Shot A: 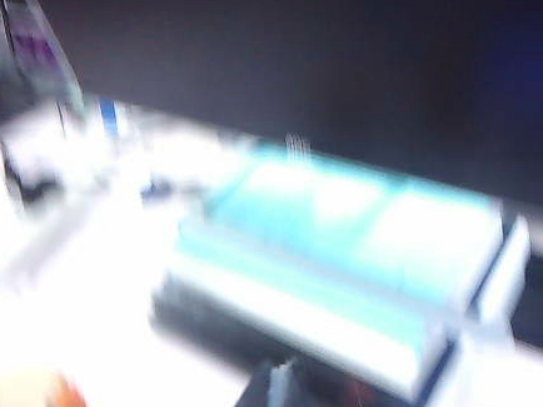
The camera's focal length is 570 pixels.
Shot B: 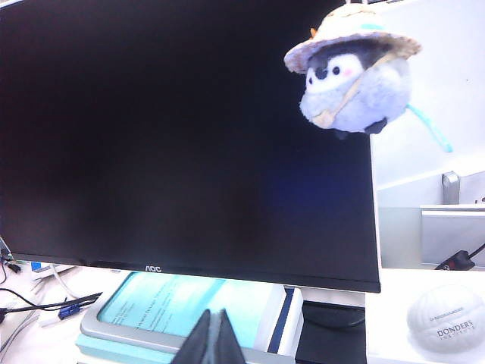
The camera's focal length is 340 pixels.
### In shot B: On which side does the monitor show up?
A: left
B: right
A

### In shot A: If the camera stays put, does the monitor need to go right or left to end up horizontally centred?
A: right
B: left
B

